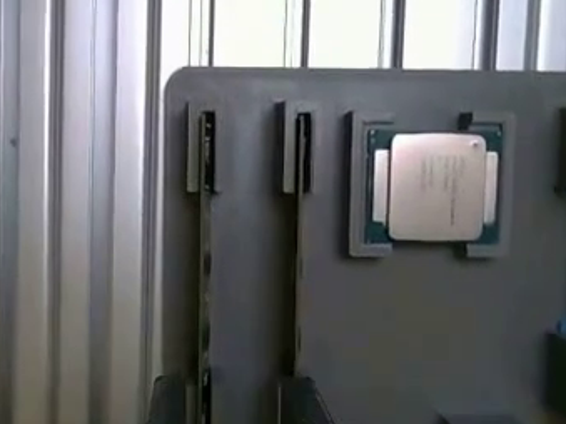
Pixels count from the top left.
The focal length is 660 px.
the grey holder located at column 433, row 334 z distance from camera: 28.6 centimeters
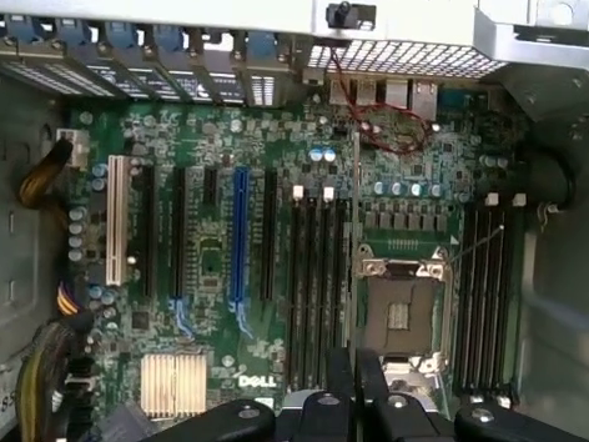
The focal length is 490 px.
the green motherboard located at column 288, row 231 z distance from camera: 34.7 centimeters
